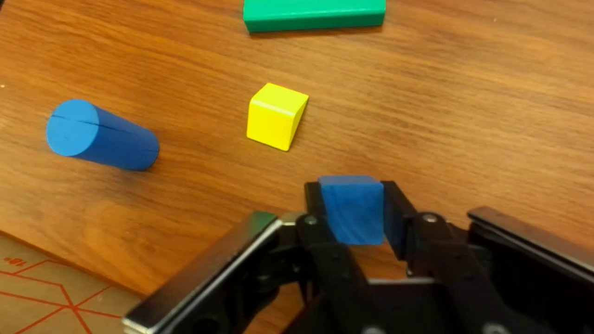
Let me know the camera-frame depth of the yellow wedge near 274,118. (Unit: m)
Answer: The yellow wedge near 274,118 sits 0.204 m from the camera.
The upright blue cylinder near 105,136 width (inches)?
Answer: Edge to edge, the upright blue cylinder near 105,136 spans 1.1 in.
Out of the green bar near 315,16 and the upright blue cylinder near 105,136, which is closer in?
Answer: Between the green bar near 315,16 and the upright blue cylinder near 105,136, the one closer to the camera is the upright blue cylinder.
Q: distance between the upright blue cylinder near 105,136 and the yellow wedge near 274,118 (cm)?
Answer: The upright blue cylinder near 105,136 and the yellow wedge near 274,118 are 9.1 cm apart.
